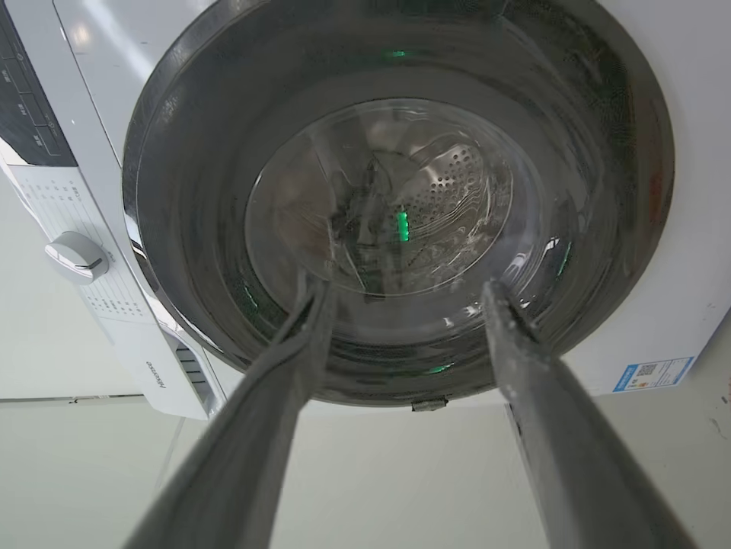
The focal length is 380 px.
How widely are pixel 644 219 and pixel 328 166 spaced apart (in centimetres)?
30.7

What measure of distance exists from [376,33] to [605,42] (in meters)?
0.159

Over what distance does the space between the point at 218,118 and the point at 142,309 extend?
0.993 feet

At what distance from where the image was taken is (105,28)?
0.966ft

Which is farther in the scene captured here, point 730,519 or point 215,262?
point 730,519

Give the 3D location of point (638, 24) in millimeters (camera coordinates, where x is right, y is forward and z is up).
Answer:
(216, 271, 199)

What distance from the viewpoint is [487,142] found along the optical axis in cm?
34.6

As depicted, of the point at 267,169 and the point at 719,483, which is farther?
the point at 719,483

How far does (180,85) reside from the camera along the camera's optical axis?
256 mm

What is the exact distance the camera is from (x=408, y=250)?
45.9 centimetres

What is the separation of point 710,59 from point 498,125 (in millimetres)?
197

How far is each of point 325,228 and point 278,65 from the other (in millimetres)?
192

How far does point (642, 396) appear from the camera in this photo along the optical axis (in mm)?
708

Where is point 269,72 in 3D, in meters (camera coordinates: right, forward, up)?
(-0.064, 0.259, 0.136)

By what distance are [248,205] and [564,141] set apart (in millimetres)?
278

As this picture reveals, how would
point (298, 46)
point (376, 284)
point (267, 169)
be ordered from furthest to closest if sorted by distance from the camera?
point (376, 284) > point (267, 169) > point (298, 46)

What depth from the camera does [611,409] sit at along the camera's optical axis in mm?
786

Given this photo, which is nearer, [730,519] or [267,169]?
[267,169]

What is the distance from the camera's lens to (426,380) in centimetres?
49.1

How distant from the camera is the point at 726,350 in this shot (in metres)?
0.505

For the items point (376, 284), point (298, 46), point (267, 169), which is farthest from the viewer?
point (376, 284)

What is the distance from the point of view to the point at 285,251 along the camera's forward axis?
415 millimetres

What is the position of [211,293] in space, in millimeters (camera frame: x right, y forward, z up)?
(-153, 393, -19)
